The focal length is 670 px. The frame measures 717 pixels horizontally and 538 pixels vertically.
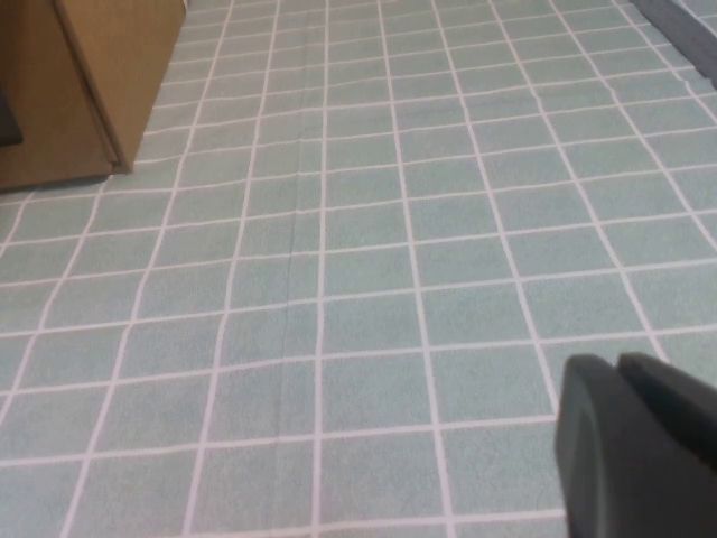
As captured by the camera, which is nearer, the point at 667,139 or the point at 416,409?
the point at 416,409

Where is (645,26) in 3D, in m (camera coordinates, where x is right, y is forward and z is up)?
(0.230, 0.531, 0.195)

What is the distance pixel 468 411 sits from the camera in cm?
27.7

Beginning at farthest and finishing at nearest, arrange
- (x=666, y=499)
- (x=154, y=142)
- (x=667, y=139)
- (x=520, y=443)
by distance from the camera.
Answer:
(x=154, y=142) > (x=667, y=139) > (x=520, y=443) > (x=666, y=499)

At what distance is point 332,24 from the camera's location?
611 millimetres

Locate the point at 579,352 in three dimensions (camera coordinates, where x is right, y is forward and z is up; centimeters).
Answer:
(9.9, 29.4, -3.3)

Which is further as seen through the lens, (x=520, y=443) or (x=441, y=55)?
(x=441, y=55)

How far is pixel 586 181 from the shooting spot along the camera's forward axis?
1.273ft

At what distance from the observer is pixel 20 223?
42.6 centimetres

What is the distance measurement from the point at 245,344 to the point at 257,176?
14.9 cm

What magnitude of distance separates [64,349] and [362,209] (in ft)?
0.576

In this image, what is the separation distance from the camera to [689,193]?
0.368 meters

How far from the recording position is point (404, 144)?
1.449ft

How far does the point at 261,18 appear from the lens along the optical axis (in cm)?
64.3

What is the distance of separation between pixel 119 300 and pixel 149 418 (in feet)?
0.284

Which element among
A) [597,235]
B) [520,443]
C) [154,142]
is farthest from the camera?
[154,142]

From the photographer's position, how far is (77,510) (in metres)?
0.265

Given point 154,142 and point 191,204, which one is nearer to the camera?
point 191,204

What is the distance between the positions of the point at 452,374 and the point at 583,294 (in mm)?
79

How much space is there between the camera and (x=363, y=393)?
0.953 feet

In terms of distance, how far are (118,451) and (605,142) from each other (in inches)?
12.73

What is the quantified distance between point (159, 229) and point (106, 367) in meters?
0.108

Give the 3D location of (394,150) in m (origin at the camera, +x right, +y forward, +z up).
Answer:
(0.029, 0.437, 0.082)
